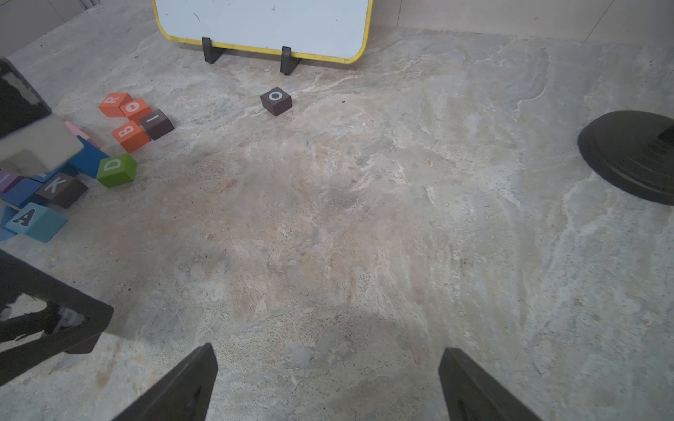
Q1. In the approach direction, what's the distance between the fingertips and the green block seen at <116, 168>, in centimetres? Number only.
A1. 20.0

Q2. From the wrist cam's point of view, where is the cube seen at <155, 123> relative to the gripper's aim, horizontally and vertically, in centimetres? Number only. Count right and up as positive.
A2. -22.4, 5.9

Q3. The green block seen at <116, 168> right of the gripper?
A3. nope

Q4. If we only count the gripper's forward direction, how far is the blue block seen at <85, 161> from the fingertips, in centimetres? Number only.
A4. 21.3

Q5. How much do I need to move up or down, in my own frame, to center the gripper on the green block seen at <116, 168>, in centimetres? Number only. Positive means up.
A5. 2.0

Q6. Along the approach axis only, how far from the fingertips to the cube seen at <155, 123>, in centimetres? Number only.
A6. 26.2

Q7. Vertically, in the tool's frame, how far is it from the tool tip's line to the blue block seen at <85, 161>, in centimetres? Number only. Use signs: + is up.
A7. 2.5

Q8. Should you shift left or right to be lined up with the blue block seen at <85, 161>?
A8. left

